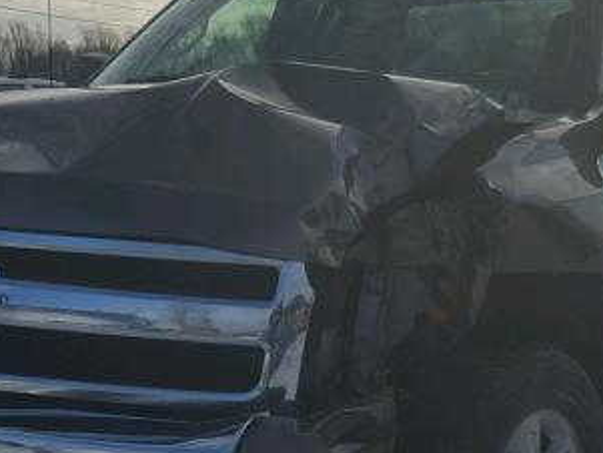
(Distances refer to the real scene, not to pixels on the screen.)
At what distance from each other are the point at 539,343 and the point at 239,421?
1127mm

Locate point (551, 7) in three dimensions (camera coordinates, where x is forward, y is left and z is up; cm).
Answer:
(385, -79, 69)

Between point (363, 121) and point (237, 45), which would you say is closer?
point (363, 121)

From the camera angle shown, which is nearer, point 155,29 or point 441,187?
point 441,187

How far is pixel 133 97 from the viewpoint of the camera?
9.04 feet

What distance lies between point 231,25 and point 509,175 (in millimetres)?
1689

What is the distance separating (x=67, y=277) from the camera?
2.45 meters

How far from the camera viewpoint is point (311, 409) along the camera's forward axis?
240 centimetres

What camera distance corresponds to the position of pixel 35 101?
2872 mm

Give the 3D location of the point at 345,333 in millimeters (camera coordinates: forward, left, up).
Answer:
(2461, -91, -221)

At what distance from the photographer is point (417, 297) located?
2594 millimetres

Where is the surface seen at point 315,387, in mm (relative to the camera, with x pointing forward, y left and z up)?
(2406, -28, -326)

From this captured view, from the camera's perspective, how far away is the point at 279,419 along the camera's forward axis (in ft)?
7.61

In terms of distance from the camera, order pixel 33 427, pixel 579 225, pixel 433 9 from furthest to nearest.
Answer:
pixel 433 9 > pixel 579 225 > pixel 33 427

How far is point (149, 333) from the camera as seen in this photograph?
239cm

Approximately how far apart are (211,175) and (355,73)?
552 millimetres

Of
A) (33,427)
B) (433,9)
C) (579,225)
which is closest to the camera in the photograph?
(33,427)

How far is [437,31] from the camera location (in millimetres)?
3827

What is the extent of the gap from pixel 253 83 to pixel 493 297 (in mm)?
805

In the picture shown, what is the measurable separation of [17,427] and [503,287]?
1.29 metres

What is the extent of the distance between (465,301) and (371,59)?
124cm

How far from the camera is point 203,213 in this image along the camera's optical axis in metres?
2.39

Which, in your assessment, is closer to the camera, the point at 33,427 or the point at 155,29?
the point at 33,427
